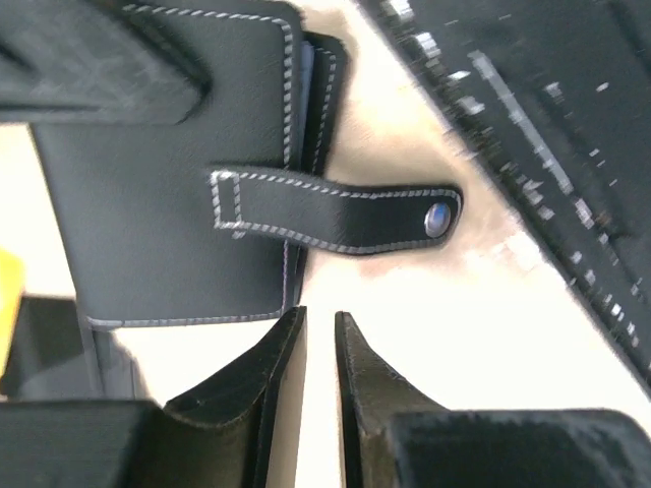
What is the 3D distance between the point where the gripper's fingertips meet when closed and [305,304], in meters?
0.028

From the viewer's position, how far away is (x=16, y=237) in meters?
0.207

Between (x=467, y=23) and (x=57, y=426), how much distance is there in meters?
0.122

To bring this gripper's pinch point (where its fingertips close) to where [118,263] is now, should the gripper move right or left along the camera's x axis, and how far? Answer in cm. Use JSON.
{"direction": "left", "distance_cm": 6.3}

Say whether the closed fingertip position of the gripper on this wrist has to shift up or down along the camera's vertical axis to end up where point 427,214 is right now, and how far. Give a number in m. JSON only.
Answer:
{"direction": "up", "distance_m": 0.034}

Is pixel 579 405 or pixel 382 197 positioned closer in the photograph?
pixel 382 197

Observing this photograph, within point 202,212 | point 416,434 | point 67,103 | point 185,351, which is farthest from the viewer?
point 185,351

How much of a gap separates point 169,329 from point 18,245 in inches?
3.20

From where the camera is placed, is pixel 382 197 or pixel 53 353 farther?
pixel 53 353

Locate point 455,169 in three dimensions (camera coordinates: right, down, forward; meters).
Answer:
(0.041, -0.023, 0.135)

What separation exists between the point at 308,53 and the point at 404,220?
2.13 inches

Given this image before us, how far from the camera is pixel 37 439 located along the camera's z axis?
32 millimetres

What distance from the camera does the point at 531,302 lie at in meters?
0.147

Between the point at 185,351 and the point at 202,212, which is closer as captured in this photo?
the point at 202,212

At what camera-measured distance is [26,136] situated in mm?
178

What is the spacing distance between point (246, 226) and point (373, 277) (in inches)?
2.16

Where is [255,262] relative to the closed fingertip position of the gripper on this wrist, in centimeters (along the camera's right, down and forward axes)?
(-2.1, -1.9, -0.4)

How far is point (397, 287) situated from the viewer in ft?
0.525

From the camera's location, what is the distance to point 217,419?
0.062 meters

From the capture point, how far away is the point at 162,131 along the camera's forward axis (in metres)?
0.122

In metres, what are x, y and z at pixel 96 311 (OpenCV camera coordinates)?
(-0.076, 0.022, 0.147)

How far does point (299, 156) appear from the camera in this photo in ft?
0.432

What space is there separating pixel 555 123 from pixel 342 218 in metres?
0.065

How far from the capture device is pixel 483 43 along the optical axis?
114mm

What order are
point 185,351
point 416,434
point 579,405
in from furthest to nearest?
point 185,351
point 579,405
point 416,434

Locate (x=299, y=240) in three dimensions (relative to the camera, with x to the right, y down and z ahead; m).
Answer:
(-0.007, -0.001, 0.130)

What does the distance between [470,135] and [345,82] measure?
4.1 centimetres
